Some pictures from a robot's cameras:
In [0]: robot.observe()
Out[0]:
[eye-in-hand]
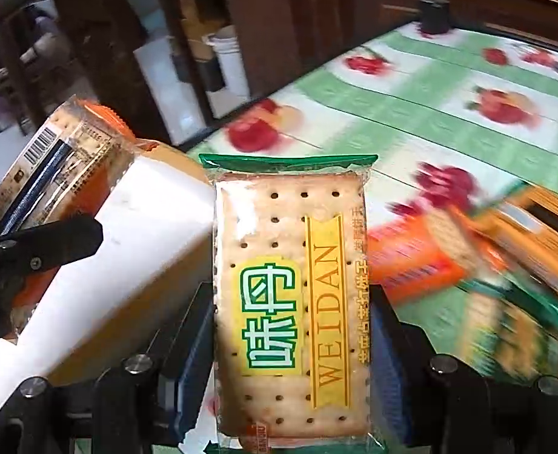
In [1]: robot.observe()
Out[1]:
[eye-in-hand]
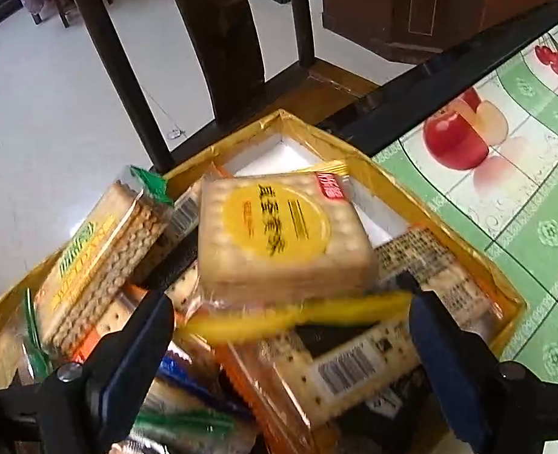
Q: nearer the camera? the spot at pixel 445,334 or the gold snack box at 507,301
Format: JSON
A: {"value": "spot at pixel 445,334"}
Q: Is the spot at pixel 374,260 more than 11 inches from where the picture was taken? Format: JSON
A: {"value": false}
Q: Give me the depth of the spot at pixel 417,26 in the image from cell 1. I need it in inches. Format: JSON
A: {"value_in": 49.8}
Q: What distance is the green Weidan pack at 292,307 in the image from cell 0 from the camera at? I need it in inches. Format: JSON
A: {"value_in": 4.2}
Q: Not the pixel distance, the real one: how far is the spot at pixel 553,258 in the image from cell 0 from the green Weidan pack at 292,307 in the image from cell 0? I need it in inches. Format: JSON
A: {"value_in": 6.4}
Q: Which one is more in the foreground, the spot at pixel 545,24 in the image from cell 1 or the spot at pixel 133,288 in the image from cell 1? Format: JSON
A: {"value": "spot at pixel 133,288 in the image from cell 1"}
